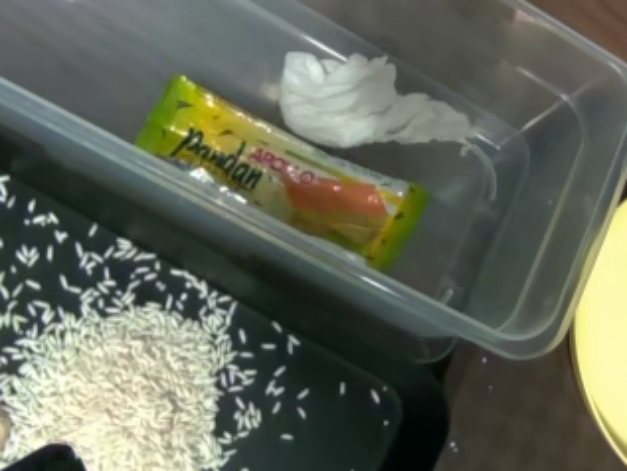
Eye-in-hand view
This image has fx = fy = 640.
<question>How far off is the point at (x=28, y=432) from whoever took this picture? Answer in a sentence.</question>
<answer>From where the picture was taken, the point at (x=28, y=432) is about 28.6 cm away.</answer>
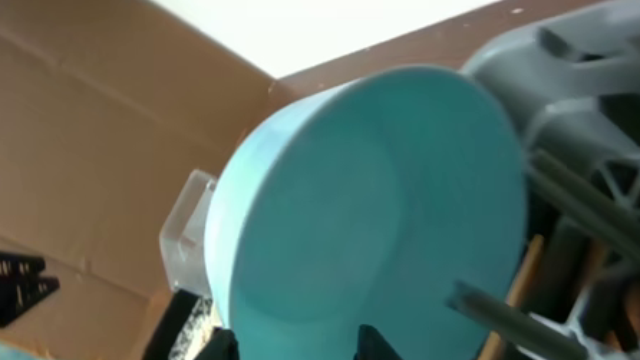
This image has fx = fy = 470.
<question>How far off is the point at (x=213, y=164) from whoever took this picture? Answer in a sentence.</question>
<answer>From where the picture was taken, the point at (x=213, y=164) is about 109.2 cm away.</answer>
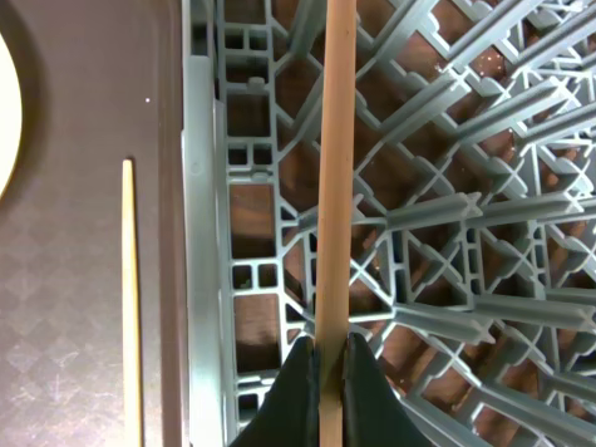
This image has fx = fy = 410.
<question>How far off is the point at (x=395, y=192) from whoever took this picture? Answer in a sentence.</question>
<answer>From where the picture was taken, the point at (x=395, y=192) is about 25.1 cm away.</answer>
